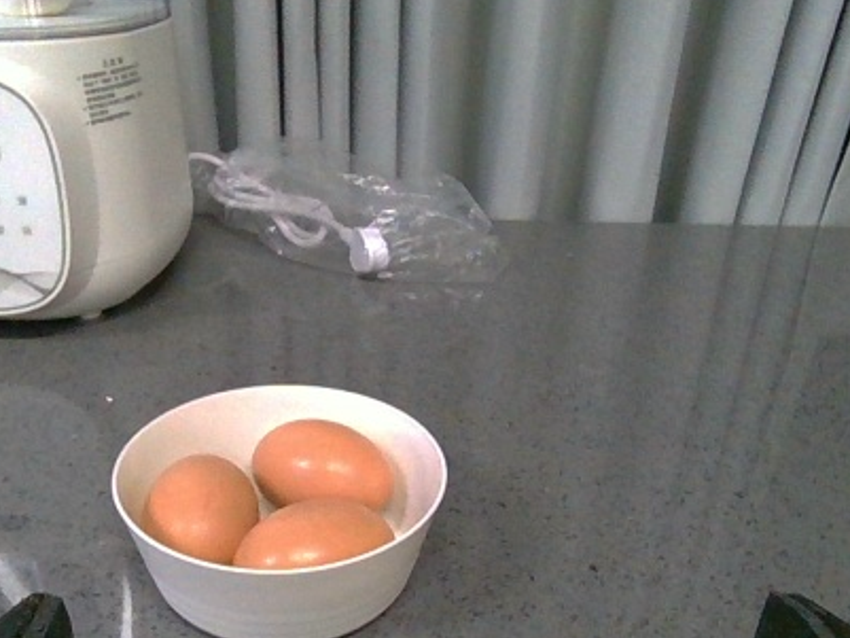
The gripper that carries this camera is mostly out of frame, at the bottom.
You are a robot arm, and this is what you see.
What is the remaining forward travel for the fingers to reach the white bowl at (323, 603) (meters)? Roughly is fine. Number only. 0.13
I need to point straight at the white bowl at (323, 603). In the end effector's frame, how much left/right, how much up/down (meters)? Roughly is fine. left by 0.01; down by 0.11
